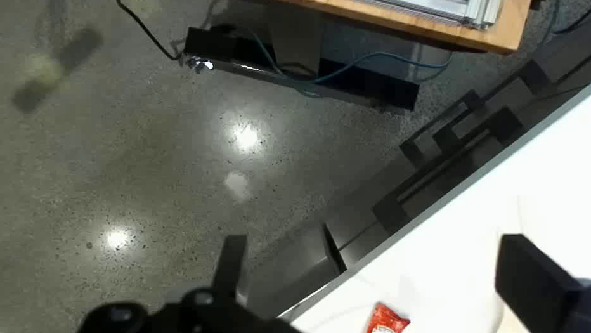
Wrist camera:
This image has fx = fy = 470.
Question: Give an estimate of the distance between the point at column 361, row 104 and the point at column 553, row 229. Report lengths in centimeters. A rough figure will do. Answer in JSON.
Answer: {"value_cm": 86}

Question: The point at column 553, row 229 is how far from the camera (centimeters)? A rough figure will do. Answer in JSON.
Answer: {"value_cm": 49}

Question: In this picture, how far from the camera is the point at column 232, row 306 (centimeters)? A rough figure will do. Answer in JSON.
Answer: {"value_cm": 11}

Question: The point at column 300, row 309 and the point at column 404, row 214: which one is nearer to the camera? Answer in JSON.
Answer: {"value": "point at column 300, row 309"}

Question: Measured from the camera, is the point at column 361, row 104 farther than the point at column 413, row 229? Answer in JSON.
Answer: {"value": true}

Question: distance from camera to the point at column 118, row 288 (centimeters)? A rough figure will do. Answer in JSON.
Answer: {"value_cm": 135}

